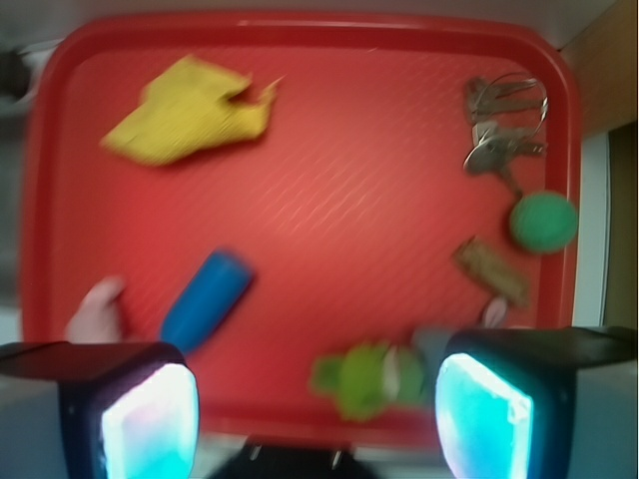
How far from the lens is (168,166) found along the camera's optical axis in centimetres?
24.8

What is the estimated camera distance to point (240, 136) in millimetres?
237

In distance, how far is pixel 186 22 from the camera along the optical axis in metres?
0.235

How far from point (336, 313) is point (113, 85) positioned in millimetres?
249

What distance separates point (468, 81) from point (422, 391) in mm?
223

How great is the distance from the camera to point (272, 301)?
24.6 centimetres

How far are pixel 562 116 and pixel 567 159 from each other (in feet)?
0.105

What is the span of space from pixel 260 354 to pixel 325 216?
115 mm

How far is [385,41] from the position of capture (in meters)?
0.234

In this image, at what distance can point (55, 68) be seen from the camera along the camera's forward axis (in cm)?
24.3

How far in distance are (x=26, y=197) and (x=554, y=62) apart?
413mm

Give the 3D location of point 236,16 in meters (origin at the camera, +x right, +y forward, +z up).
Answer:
(-0.050, 0.233, 0.168)

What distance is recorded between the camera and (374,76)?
0.783 ft

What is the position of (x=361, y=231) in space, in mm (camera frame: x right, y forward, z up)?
(43, 242, 10)

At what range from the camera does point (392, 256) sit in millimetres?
241

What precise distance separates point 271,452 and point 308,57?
0.294m

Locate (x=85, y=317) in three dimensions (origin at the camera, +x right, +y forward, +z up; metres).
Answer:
(-0.158, 0.230, -0.053)

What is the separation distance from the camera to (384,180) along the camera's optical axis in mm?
240
